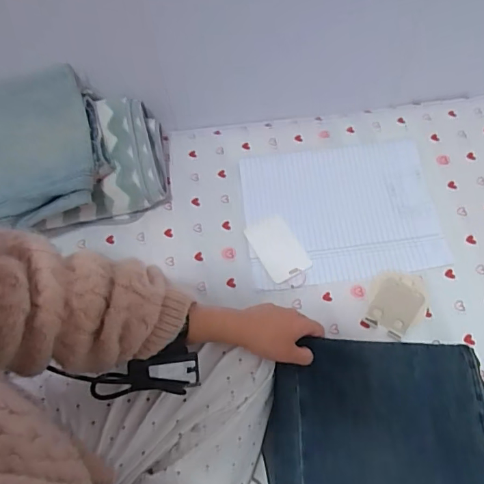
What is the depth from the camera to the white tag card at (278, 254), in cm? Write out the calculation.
Opposite edges: (260, 221), (296, 276)
Actual span across the view ~ 9.9 cm
Apparent span = sqrt((296 - 260)**2 + (276 - 221)**2) = 66 px
Focal length ~ 450 px
Depth = focal length * actual span / apparent span = 450 * 9.9 / 66 = 67.5 cm
